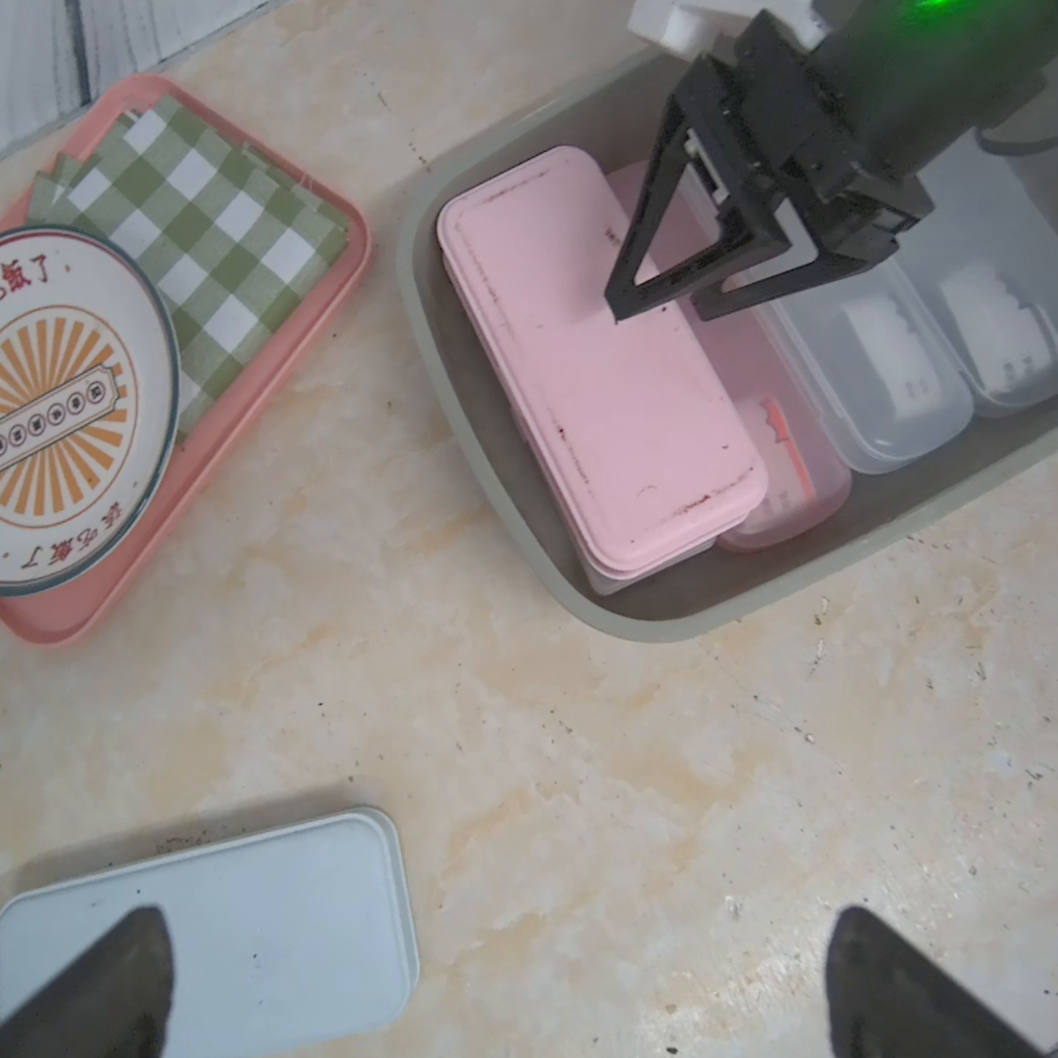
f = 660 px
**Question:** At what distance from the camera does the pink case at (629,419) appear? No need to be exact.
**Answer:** 31 cm

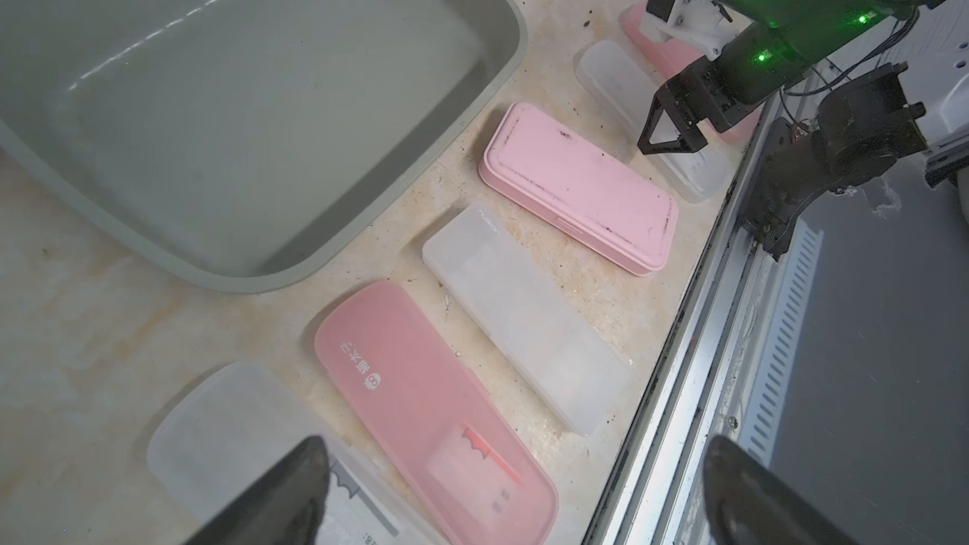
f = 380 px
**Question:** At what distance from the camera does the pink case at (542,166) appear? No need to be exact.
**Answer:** 35 cm

